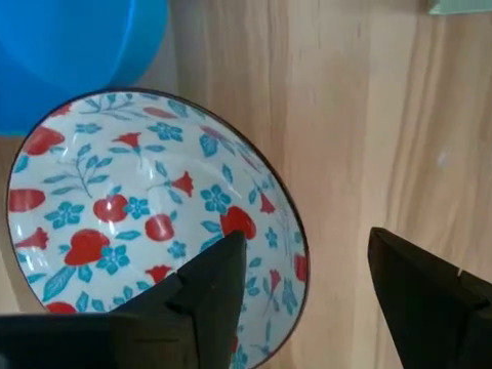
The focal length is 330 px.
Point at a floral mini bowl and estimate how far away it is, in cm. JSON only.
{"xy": [140, 178], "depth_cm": 16.4}
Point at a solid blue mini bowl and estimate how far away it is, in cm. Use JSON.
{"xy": [40, 51], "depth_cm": 16.5}
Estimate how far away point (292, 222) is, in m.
0.11
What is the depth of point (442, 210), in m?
0.16
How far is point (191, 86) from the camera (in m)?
0.16
